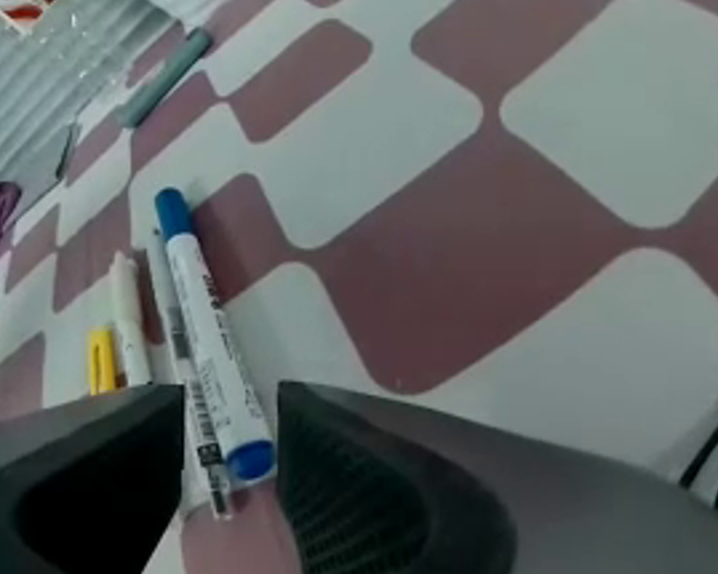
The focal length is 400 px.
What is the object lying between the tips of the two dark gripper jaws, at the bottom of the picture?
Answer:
It is a white marker with a blue cap.
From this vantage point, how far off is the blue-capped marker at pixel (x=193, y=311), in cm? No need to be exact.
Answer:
15 cm
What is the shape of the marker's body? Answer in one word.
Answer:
Cylindrical
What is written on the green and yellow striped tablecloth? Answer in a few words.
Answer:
The surface isn't striped; it's checkered.
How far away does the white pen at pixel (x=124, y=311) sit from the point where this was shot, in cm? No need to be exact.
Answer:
18 cm
